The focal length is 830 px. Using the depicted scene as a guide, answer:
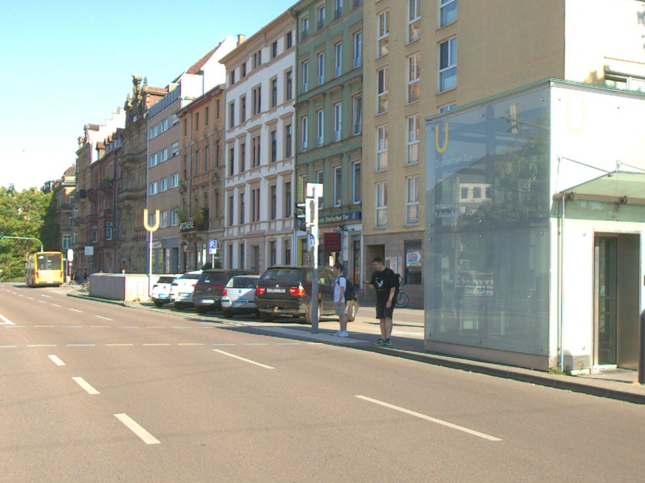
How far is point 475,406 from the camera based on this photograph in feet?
31.6

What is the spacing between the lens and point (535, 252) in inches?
501

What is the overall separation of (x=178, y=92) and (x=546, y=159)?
68.2 meters

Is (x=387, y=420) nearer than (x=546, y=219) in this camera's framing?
Yes

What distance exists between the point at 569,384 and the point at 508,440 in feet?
13.5

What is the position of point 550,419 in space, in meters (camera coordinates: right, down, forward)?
(2.44, 1.82, 8.80)

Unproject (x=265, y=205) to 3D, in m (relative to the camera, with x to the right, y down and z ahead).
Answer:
(-3.84, -2.32, 56.20)

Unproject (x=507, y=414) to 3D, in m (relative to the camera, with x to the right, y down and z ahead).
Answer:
(2.03, 1.82, 9.06)

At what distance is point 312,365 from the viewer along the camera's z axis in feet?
44.3

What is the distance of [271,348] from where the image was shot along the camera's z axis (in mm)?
16265

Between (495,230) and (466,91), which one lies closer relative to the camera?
(495,230)

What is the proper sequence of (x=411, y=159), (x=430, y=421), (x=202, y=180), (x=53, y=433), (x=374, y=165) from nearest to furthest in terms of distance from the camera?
(x=53, y=433) < (x=430, y=421) < (x=411, y=159) < (x=374, y=165) < (x=202, y=180)

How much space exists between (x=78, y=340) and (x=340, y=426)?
1023cm

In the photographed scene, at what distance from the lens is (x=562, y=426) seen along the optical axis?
27.7ft

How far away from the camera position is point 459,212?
1455 centimetres

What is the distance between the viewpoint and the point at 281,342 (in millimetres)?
17580

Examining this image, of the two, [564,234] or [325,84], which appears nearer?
[564,234]

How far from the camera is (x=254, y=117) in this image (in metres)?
58.0

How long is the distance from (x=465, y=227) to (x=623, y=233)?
2607mm

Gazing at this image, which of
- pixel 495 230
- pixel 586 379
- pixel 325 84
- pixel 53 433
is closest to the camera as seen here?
pixel 53 433

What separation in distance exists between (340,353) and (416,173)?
23432mm

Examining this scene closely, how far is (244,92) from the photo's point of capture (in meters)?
60.9

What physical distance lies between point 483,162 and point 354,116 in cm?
3119
